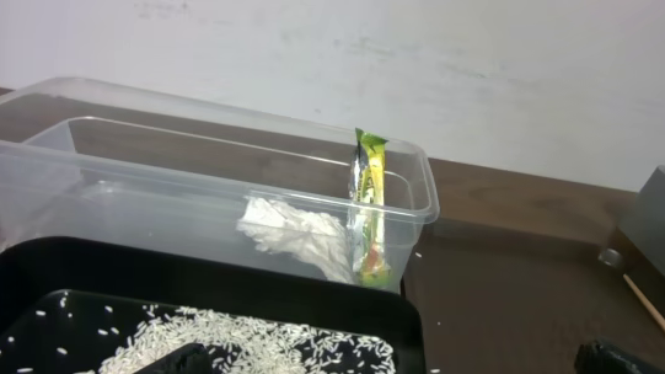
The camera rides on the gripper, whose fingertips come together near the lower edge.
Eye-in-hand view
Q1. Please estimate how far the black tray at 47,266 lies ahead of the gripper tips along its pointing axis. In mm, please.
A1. 152 millimetres.

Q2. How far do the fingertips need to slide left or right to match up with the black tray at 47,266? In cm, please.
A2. 23.0 centimetres to the left.

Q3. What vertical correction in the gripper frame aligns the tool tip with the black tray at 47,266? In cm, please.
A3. 7.0 centimetres down.

